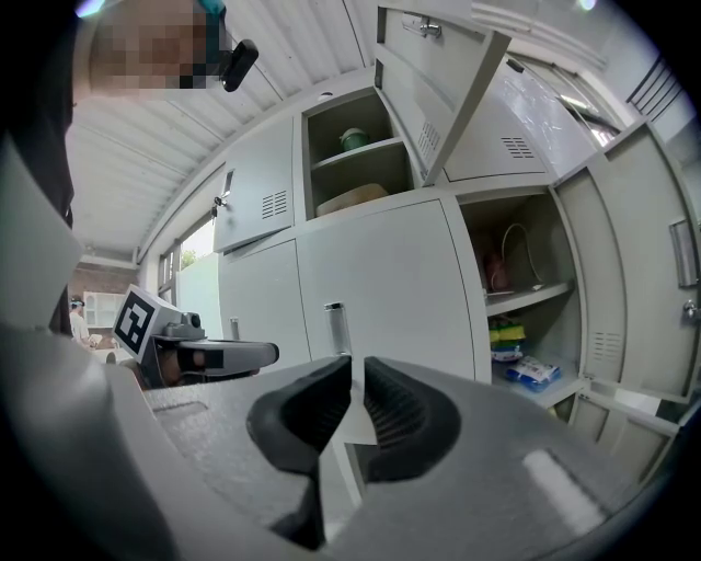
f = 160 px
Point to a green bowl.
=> column 353, row 139
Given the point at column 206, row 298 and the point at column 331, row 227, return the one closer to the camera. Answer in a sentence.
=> In this photo, of the point at column 206, row 298 and the point at column 331, row 227, the one closer to the camera is the point at column 331, row 227.
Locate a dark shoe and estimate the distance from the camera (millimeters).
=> The camera can't see the dark shoe from here.
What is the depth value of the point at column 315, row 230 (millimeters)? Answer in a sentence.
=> The depth of the point at column 315, row 230 is 326 millimetres.
